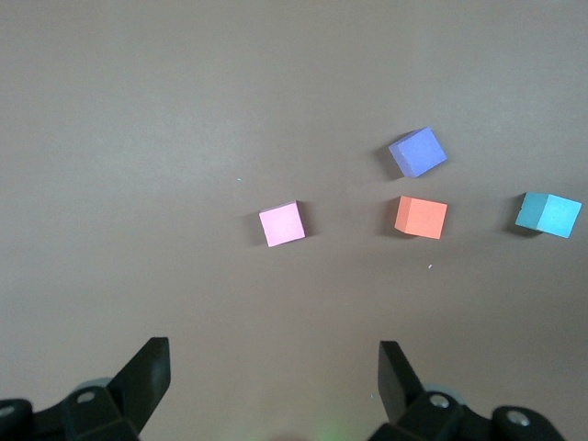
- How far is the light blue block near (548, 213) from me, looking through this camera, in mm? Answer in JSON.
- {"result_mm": 589}
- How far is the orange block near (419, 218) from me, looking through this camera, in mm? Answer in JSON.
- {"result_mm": 590}
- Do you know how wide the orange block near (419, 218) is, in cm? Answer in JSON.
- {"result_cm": 7.5}
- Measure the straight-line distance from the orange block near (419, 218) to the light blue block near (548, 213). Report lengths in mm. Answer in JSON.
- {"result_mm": 216}
